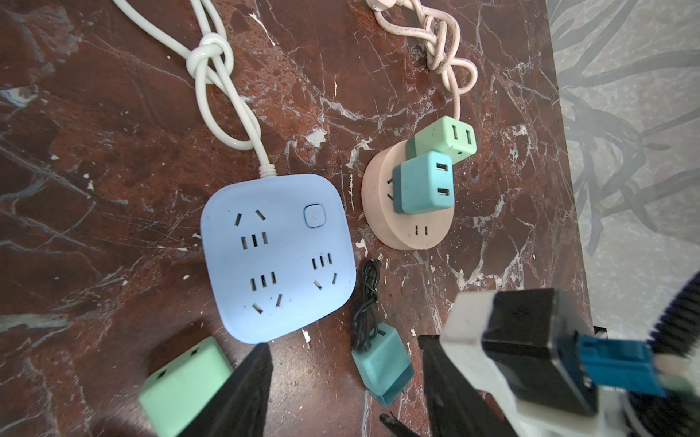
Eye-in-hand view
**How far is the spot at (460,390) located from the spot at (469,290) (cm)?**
27.0

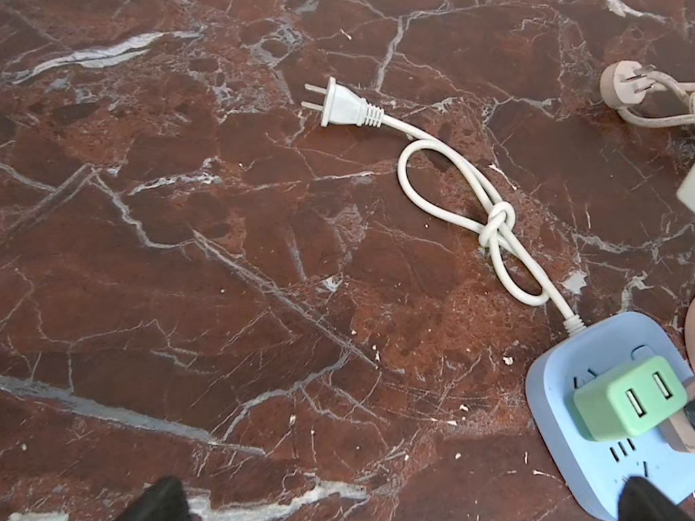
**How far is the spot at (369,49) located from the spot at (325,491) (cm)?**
30.5

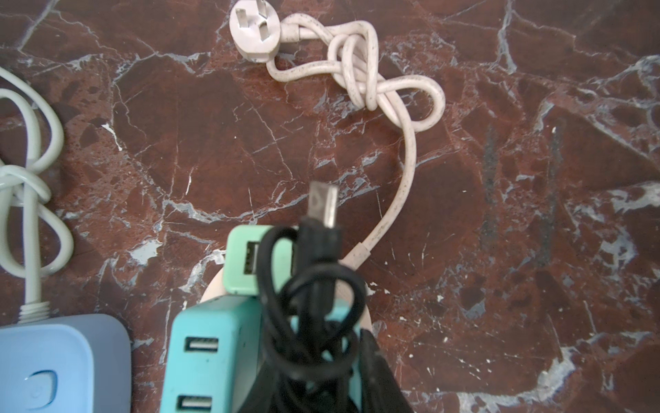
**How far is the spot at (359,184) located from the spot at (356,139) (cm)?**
3.5

